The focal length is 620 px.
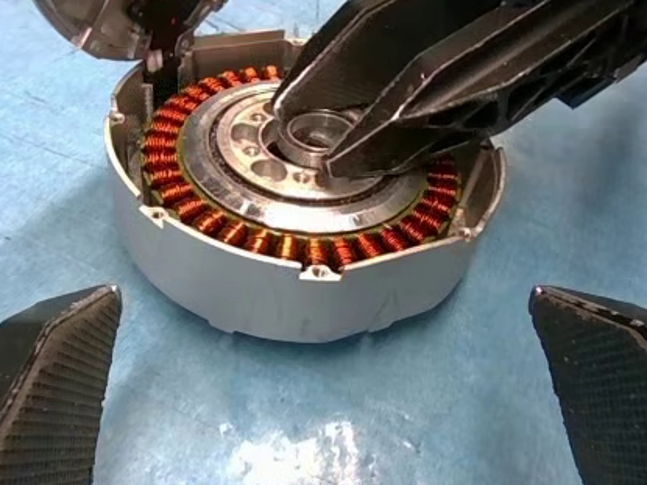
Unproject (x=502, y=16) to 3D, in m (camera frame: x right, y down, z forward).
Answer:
(0.036, -0.046, 0.128)

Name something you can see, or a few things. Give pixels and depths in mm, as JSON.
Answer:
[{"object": "housing", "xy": [290, 269], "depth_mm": 112}]

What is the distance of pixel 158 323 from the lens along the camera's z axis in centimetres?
13.3

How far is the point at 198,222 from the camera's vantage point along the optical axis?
0.406 feet

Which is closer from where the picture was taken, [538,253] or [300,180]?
[300,180]

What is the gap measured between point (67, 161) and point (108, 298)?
0.09 m

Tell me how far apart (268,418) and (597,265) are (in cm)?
10.6

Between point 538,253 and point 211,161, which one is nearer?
point 211,161

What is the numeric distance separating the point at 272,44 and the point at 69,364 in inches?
4.75

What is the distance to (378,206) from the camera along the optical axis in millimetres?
134

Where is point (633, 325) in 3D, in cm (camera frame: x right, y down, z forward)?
(3.9, 1.1, 8.0)

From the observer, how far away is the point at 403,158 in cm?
13.6

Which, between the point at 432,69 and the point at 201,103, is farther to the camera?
the point at 201,103

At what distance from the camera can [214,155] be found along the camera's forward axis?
13.8 centimetres

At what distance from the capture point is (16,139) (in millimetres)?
167

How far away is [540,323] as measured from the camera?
0.10 m

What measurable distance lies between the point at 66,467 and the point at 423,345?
0.284 ft

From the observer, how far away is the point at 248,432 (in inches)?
4.72
